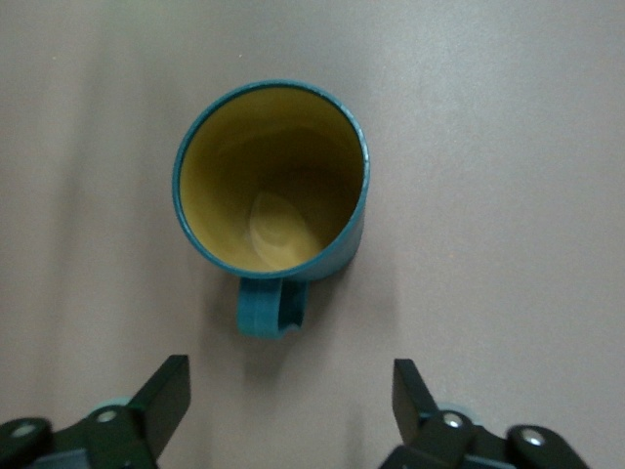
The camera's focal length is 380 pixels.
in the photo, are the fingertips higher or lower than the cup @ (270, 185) Lower.
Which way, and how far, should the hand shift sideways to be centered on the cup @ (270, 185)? Left: 20mm.
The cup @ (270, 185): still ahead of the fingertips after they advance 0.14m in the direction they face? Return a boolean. False
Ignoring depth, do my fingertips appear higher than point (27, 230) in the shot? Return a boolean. False.
